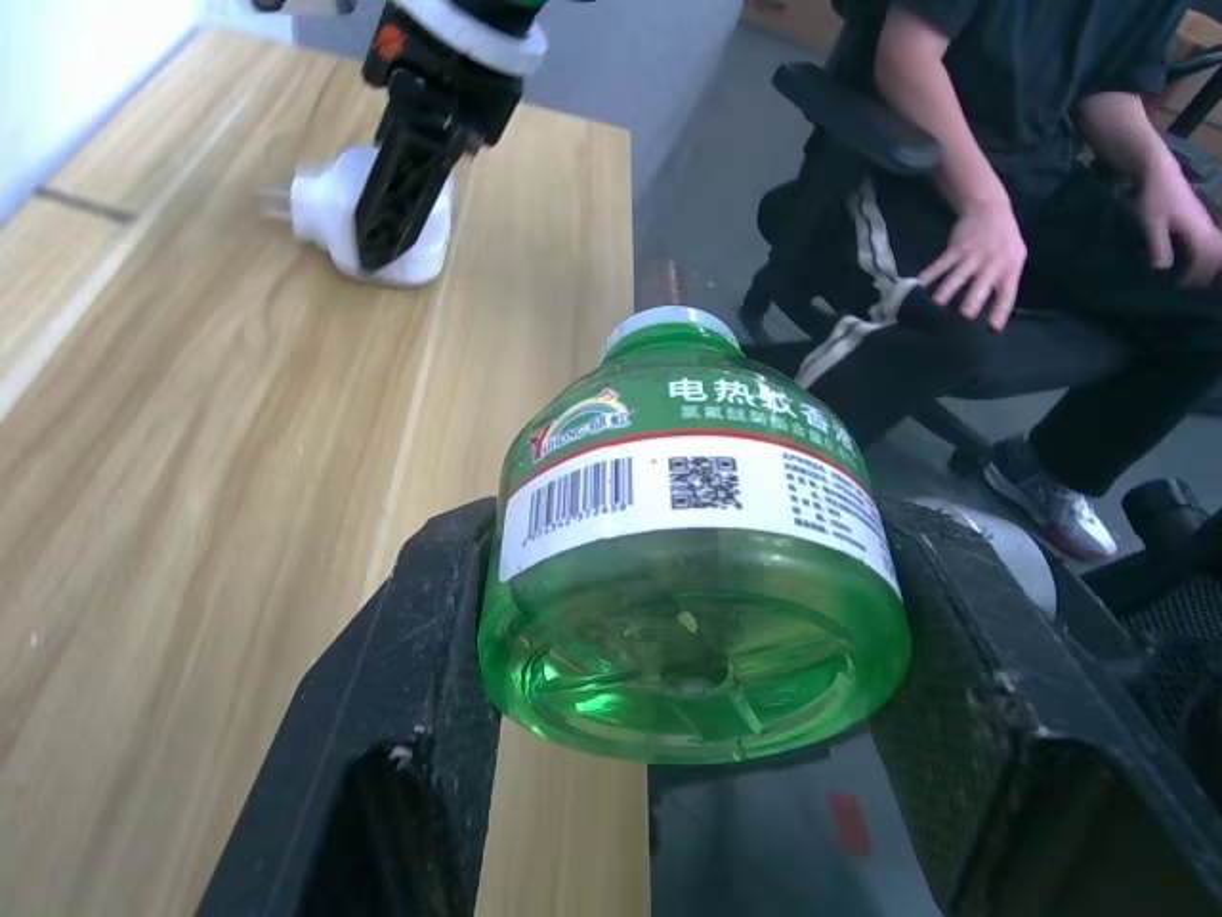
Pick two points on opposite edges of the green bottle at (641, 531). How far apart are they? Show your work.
Real span ≈ 3.8 cm
Opposite edges: (497, 511), (894, 567)
Span in pixels = √((894 − 497)² + (567 − 511)²) = 401 px
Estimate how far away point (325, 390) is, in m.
0.309
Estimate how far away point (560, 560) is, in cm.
6.5
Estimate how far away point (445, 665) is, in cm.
6.3
